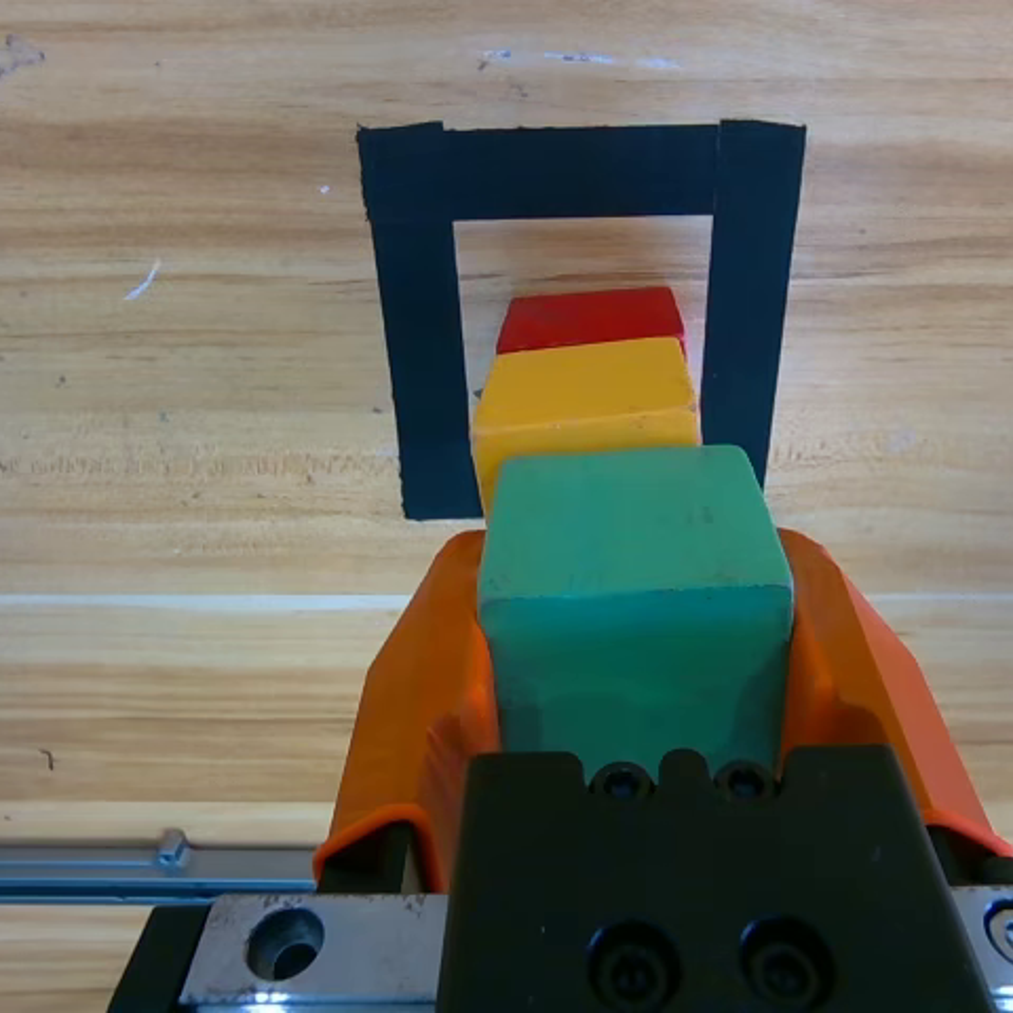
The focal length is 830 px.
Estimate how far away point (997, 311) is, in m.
0.21
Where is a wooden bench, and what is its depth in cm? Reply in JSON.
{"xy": [134, 423], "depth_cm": 22.6}
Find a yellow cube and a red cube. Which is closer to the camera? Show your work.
Yellow cube: at (583, 397), depth ≈ 14.6 cm
Red cube: at (591, 319), depth ≈ 18.7 cm
Compare the depths: 14.6 < 18.7
Closer to the camera: yellow cube
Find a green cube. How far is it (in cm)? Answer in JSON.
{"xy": [629, 581], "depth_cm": 11.0}
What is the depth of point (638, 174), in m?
0.19
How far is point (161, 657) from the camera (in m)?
0.27
